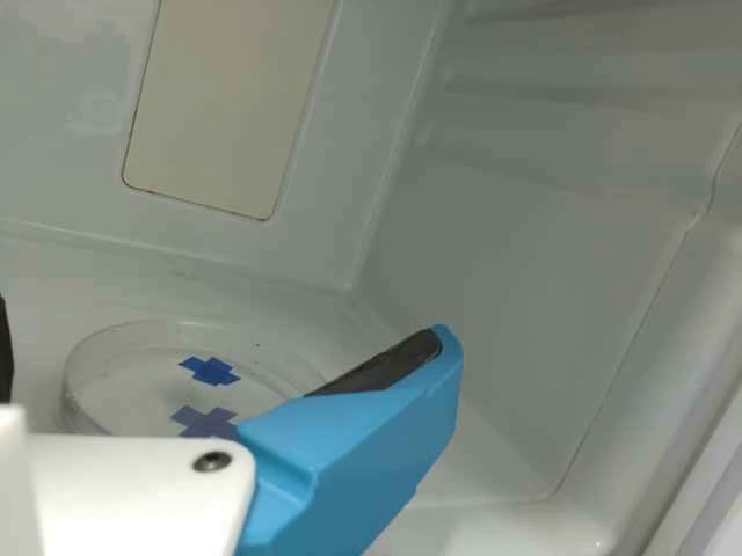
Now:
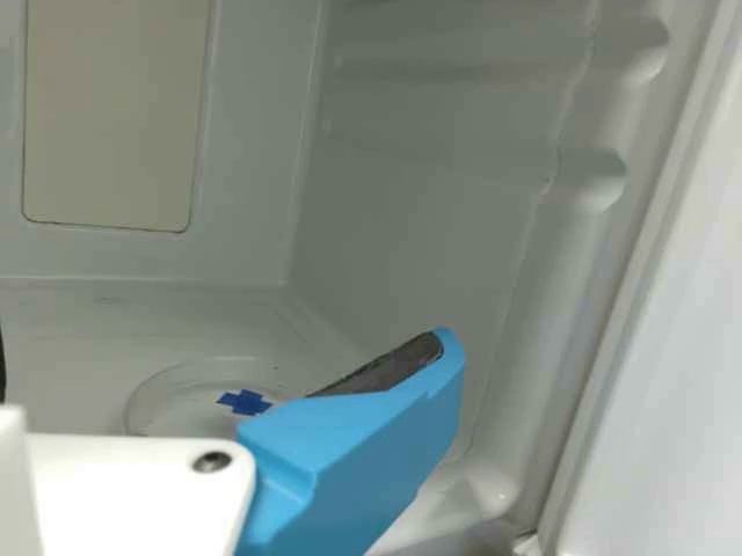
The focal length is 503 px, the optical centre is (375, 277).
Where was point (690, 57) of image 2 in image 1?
out of view
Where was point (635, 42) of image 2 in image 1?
out of view
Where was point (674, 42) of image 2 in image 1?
out of view
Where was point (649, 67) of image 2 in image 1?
out of view
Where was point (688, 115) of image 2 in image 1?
out of view
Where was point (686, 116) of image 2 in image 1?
out of view
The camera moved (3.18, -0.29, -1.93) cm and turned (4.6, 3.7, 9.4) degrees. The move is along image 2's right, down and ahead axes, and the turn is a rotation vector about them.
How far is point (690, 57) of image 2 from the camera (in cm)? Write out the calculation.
Match in image 1: out of view, so can't triangulate
Estimated depth ~ 16.2 cm
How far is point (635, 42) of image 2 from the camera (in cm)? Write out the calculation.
Match in image 1: out of view, so can't triangulate
Estimated depth ~ 17.9 cm
